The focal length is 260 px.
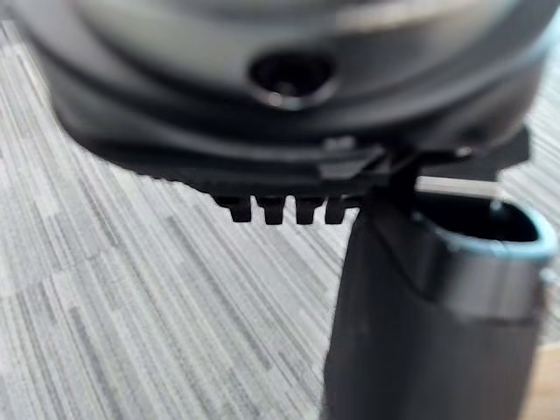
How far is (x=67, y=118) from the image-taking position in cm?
4.7

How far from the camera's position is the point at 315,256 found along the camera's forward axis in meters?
0.670

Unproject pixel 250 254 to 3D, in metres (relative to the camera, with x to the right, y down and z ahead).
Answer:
(-0.100, 0.068, 0.643)

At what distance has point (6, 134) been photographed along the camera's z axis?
2.347 feet

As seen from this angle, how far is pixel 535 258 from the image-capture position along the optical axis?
3.8 centimetres

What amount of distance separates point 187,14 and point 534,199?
1.111 meters

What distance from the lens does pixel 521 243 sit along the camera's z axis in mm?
42

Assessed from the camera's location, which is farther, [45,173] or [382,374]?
[45,173]

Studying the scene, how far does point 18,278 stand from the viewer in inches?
20.84

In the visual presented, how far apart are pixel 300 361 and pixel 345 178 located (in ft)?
1.826

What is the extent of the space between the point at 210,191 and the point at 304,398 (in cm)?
55.3

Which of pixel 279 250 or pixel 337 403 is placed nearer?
pixel 337 403

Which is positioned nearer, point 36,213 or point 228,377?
point 228,377

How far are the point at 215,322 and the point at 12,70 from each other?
1089 millimetres

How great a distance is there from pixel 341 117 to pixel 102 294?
65.3 cm

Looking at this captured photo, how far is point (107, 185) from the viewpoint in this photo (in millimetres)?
688

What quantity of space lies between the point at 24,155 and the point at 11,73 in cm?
39.1

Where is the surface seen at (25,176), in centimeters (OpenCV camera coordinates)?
(-68.5, -13.3, 66.4)

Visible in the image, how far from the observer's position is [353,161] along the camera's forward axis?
0.054 m

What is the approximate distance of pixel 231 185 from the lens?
0.209 ft

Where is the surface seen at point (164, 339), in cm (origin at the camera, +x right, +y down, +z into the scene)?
(-24.8, 22.0, 51.0)

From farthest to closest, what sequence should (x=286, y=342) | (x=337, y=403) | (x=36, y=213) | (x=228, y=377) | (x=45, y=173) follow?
(x=45, y=173), (x=36, y=213), (x=286, y=342), (x=228, y=377), (x=337, y=403)

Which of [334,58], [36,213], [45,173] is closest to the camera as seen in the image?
[334,58]
